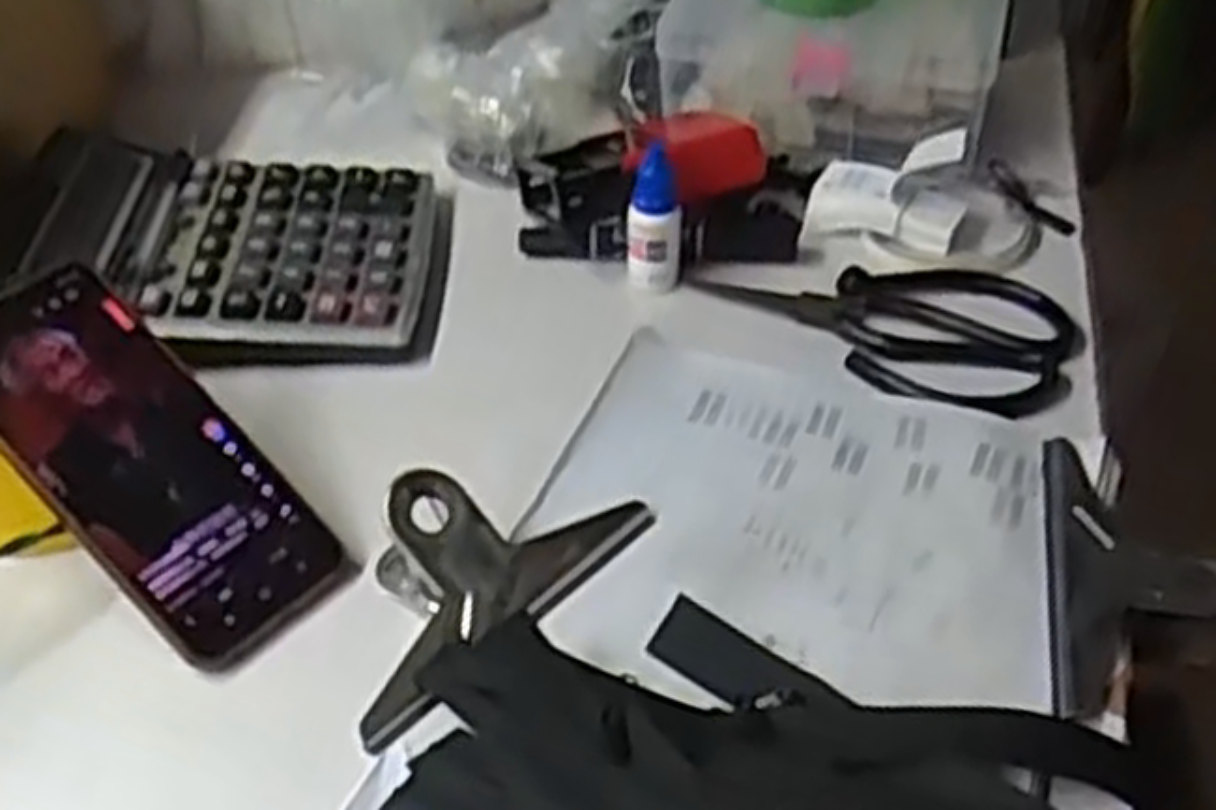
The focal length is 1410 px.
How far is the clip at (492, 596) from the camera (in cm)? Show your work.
Edge pixels: (362, 749), (651, 509)
Real size ~ 14.0 cm
Size in pixels = sqrt((651 - 362)**2 + (749 - 509)**2) = 376 px
Depth = focal length * real size / size in pixels = 1410 * 14.0 / 376 = 52.5 cm
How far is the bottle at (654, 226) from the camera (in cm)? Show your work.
Edge pixels: (656, 139), (655, 294)
Real size ~ 7.4 cm
Size in pixels = sqrt((656 - 655)**2 + (294 - 139)**2) = 155 px
Depth = focal length * real size / size in pixels = 1410 * 7.4 / 155 = 67.3 cm
